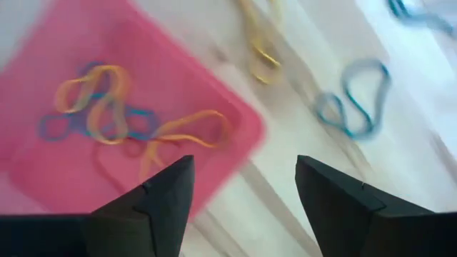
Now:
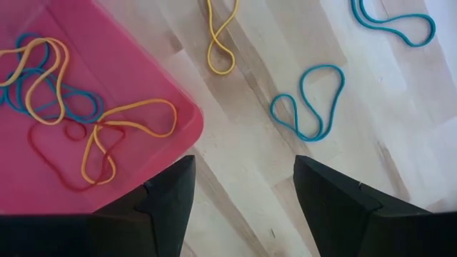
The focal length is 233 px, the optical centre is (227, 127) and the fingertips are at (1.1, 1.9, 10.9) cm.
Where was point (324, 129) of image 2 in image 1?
[372, 125]
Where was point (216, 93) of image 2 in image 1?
[264, 101]
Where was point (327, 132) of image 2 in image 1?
[376, 128]
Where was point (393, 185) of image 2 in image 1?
[451, 176]
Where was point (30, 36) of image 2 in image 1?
[94, 64]
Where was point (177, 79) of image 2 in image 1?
[225, 90]
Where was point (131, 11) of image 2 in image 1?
[179, 32]
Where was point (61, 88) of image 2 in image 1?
[124, 110]
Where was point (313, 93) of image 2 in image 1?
[357, 90]
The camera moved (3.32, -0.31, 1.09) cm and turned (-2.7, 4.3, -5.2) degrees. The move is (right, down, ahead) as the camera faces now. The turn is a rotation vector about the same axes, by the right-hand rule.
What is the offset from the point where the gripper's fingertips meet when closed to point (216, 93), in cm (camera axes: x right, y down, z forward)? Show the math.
Match in image 1: (264, 101)
Lens distortion: small
With the camera's turn undone = (264, 101) rotated by (2.7, -4.3, 5.2) degrees = (249, 93)
Disparity in x = 249 − 216 = 33 px
Pixels from centre = 249 − 227 = 22 px
Depth = (focal length × move right − pixels from centre × move ahead) / disparity = (233 × 3.32 − 22 × 1.09) / 33 = (773.56 − 23.98) / 33 = 749.58 / 33 = 22.7 cm
Right of the camera = (x − centre x) × depth / focal length = (216 − 227) × 22.7 / 233 = -1.1 cm
Down from the camera = (y − centre y) × depth / focal length = (93 − 127) × 22.7 / 233 = -3.3 cm
Offset = (right, down, depth) − fingertips = (-1.1, -3.3, 22.7) − (1.1, 1.9, 10.9) = (-2.2, -5.2, 11.8) cm
Would the fingertips close on that exact spot? no
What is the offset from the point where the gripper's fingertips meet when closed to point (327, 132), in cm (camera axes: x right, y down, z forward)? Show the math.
Match in image 1: (376, 128)
Lens distortion: small, but the parallax is too slight for a reliable depth
Depth by eye ≈ 24.5 cm
Right of the camera = (x − centre x) × depth / focal length = (327 − 227) × 24.5 / 233 = 10.5 cm
Down from the camera = (y − centre y) × depth / focal length = (132 − 127) × 24.5 / 233 = 0.5 cm
Offset = (right, down, depth) − fingertips = (10.5, 0.5, 24.5) − (1.1, 1.9, 10.9) = (9.4, -1.4, 13.6) cm
Would the fingertips close on that exact spot? no
